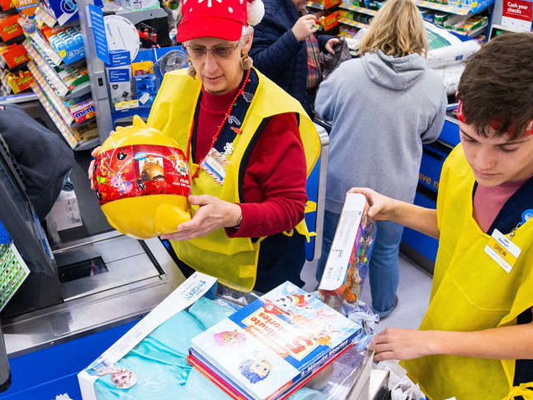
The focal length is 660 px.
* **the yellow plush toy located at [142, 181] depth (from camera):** 1.285 meters
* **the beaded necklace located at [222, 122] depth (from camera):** 1.501 meters
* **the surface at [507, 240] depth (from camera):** 1.157 meters
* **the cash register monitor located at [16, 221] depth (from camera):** 1.362 meters
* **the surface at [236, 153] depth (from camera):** 1.455 meters
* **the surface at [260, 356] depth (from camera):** 1.020 meters
